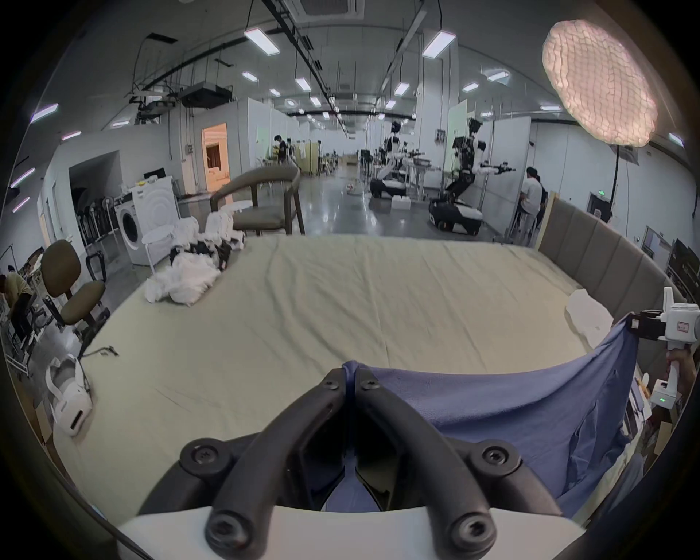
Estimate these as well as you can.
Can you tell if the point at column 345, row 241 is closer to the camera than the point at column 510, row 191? yes
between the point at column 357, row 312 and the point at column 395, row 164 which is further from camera point at column 395, row 164
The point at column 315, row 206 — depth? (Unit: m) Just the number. 3.30
